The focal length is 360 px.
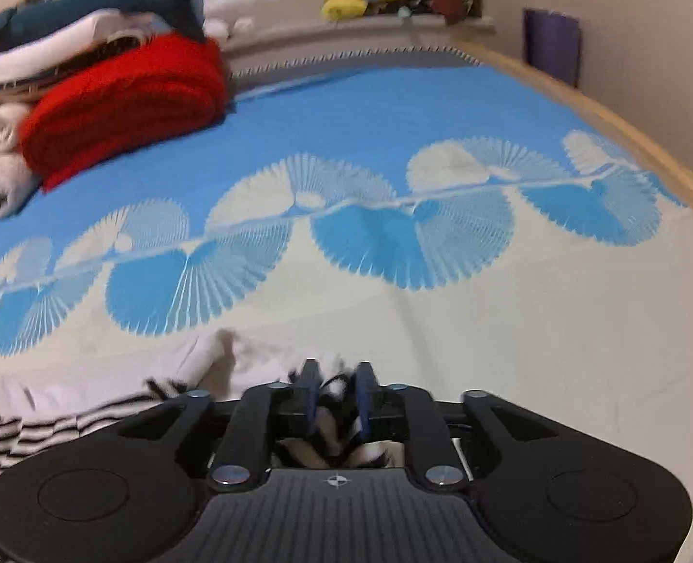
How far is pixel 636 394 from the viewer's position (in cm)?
24.0

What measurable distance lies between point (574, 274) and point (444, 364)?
7.68 inches

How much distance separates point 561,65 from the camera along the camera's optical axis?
0.915 metres

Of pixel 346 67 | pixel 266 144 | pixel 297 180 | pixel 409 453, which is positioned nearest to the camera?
pixel 409 453

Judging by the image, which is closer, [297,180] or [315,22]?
[297,180]

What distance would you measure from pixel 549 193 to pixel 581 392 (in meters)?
0.311

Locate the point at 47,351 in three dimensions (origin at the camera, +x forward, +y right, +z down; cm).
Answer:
(34.6, -38.8, 9.0)

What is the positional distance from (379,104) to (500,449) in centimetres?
79.3

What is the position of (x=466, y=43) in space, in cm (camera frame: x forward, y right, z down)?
(108.3, 45.0, -88.3)

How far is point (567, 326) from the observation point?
11.99 inches

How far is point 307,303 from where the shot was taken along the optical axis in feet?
1.191

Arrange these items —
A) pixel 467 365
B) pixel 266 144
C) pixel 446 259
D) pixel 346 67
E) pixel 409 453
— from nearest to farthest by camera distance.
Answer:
1. pixel 409 453
2. pixel 467 365
3. pixel 446 259
4. pixel 266 144
5. pixel 346 67

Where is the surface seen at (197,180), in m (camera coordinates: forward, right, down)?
(0.587, -0.263, -0.180)

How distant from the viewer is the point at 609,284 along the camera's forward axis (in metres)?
0.331

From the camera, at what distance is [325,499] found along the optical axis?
0.169 ft

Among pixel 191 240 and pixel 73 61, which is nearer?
pixel 191 240

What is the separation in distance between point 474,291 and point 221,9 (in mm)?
1287

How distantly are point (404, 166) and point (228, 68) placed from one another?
0.943m

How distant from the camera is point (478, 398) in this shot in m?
0.088

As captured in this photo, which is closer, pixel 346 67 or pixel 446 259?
pixel 446 259

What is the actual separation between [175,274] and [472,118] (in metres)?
0.609

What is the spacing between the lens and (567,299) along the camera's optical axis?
0.327 m

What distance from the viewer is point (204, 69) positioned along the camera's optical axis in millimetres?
719
